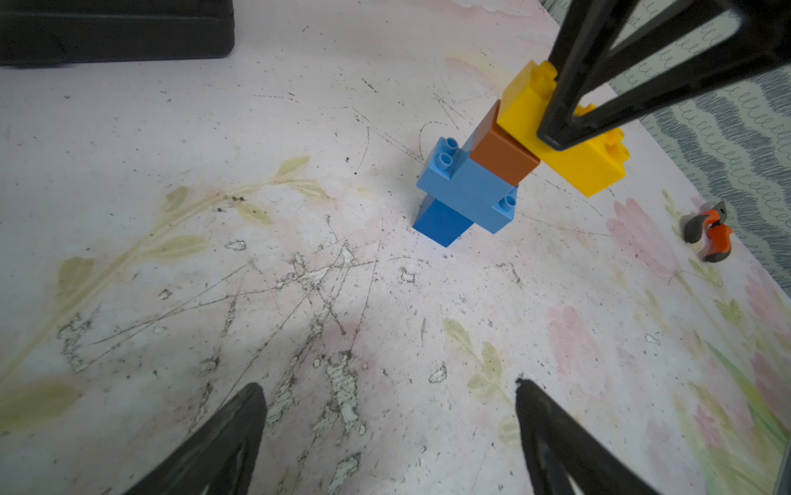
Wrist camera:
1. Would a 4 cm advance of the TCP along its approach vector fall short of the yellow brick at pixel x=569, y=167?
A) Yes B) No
A) Yes
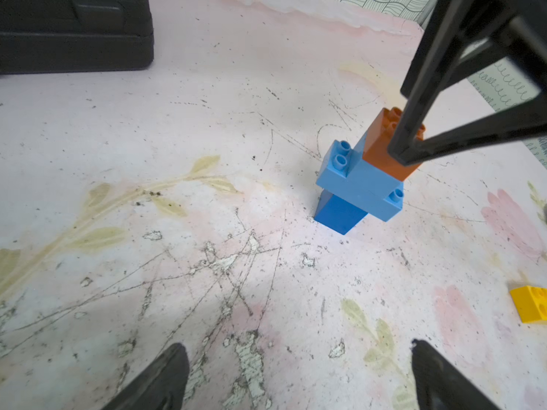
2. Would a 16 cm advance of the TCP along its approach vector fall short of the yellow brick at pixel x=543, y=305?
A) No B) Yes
A) No
